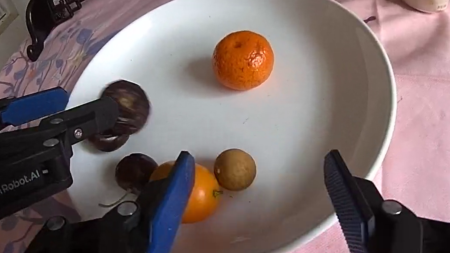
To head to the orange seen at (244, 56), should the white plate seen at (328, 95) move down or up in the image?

up

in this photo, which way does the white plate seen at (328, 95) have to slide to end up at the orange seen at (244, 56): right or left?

left

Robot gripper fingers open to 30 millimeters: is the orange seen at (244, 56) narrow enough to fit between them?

nope

